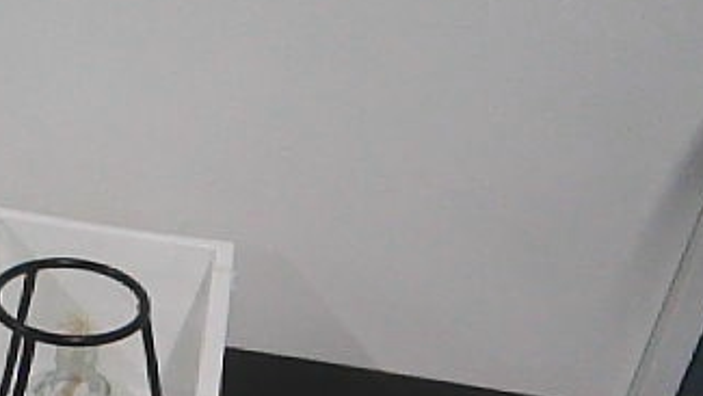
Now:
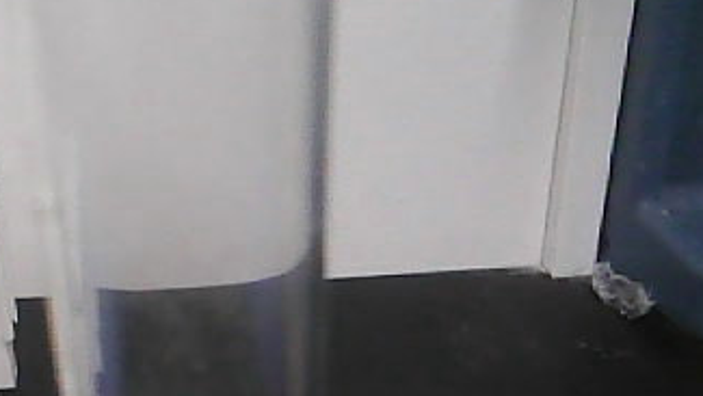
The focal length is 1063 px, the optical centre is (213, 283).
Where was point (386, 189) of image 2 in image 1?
[512, 326]
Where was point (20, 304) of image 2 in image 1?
hidden
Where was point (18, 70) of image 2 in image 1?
[256, 182]
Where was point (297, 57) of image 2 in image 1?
moved
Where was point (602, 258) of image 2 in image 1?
out of view
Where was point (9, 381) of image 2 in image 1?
out of view
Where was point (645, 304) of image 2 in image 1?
out of view
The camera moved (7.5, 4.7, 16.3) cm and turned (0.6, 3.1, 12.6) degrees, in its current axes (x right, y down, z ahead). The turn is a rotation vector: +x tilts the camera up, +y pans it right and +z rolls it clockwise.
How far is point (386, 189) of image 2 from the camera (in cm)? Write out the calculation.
Match in image 1: (512, 326)
Lens distortion: small
Corrected for the turn = (512, 326) rotated by (-0.6, -3.1, -12.6) degrees = (455, 277)
Parallax in y = 277 - 189 = 88 px
Pixels from centre = 277 - 283 = -6 px
Depth = (focal length * move down - pixels from centre * move ahead) / parallax = (1063 * 4.7 - (-6) * 16.3) / 88 = (4996.1 - (-97.8)) / 88 = 5093.9 / 88 = 57.9 cm
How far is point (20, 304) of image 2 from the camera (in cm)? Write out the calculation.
Match in image 1: hidden, so can't triangulate
Estimated depth ≈ 58.6 cm
